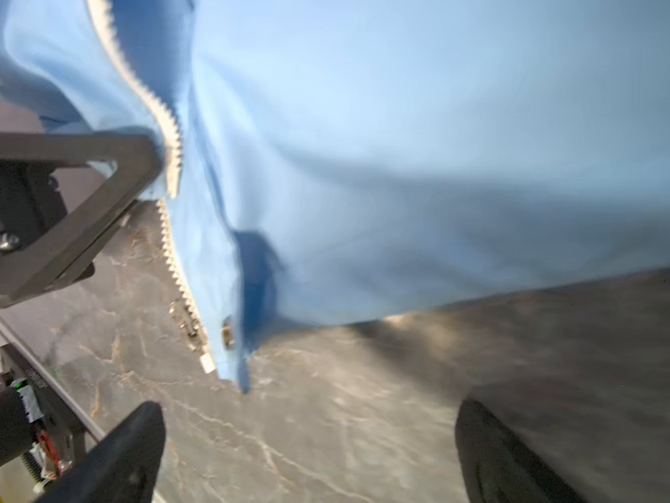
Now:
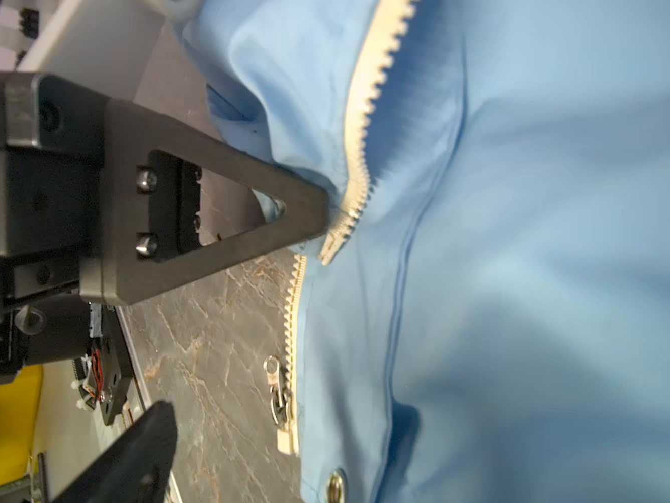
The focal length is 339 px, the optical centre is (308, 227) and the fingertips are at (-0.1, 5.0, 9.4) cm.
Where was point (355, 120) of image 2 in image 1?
[111, 48]
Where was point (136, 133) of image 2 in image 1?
out of view
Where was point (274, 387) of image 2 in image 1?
[183, 325]
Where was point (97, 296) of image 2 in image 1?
out of view
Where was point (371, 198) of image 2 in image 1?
[180, 122]
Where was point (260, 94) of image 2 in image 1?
[50, 75]
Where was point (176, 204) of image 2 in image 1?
[33, 208]
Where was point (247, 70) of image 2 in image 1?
[30, 59]
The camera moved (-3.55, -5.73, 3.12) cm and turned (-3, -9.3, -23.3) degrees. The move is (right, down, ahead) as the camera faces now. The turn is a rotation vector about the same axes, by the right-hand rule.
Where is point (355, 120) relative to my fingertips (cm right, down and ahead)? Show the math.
Match in image 1: (111, 48)
Lens distortion: small
Without the rotation = (111, 48) rotated by (3, 9.3, 23.3) degrees = (257, -15)
Disparity in y = -15 - 120 = -135 px
Pixels from centre = -15 - 227 = -242 px
Depth = (focal length × move down - pixels from centre × move ahead) / disparity = (339 × (-5.73) - (-242) × 3.12) / (-135) = (-1942.47 - (-755.04)) / (-135) = -1187.43 / (-135) = 8.8 cm
Right of the camera ≈ 1.2 cm
Down from the camera ≈ -2.6 cm
From the fingertips = (right, down, depth) - fingertips = (1.2, -2.6, 8.8) - (-0.1, 5.0, 9.4) = (1.3, -7.6, -0.6) cm
Between the fingers? no
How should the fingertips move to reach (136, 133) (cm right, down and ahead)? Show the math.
Match in image 1: out of view, so can't triangulate
Estimated depth ≈ 11.2 cm
Right of the camera ≈ -5.7 cm
Down from the camera ≈ -2.9 cm
From the fingertips = (right, down, depth) - fingertips = (-5.7, -2.9, 11.2) - (-0.1, 5.0, 9.4) = (-5.6, -7.9, 1.8) cm
Between the fingers? no
